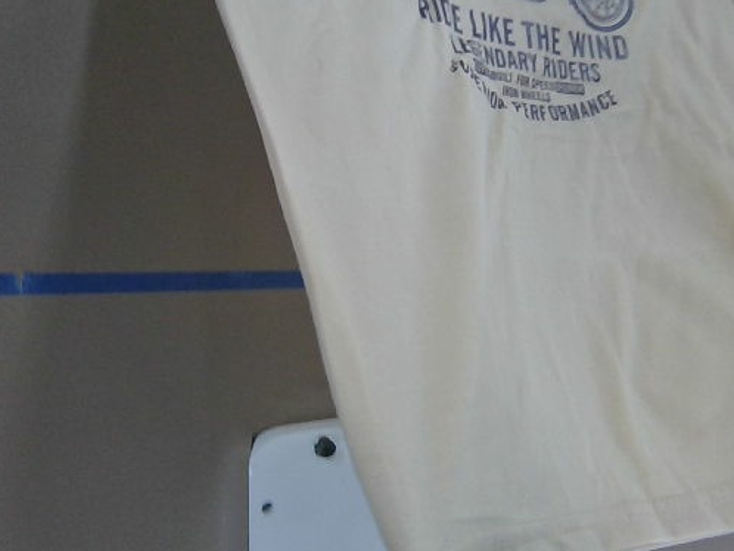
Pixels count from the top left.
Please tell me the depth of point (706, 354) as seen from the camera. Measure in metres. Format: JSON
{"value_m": 0.374}
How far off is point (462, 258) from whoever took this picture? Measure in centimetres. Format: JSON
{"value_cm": 32.5}
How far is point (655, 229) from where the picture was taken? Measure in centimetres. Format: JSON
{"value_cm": 40.4}
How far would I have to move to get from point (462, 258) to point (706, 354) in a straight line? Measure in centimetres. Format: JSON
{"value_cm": 15.7}
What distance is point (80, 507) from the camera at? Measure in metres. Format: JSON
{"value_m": 0.323}
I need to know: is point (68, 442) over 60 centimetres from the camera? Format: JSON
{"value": false}
